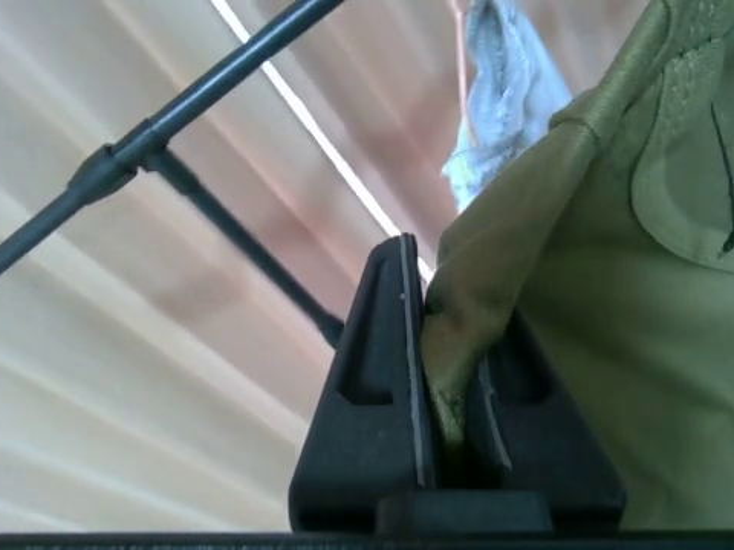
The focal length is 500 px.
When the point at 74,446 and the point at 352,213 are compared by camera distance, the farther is the point at 74,446.
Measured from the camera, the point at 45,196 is 25.0 inches away.
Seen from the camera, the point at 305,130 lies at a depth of 26.1 inches.
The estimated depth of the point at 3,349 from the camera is 30.0 inches.
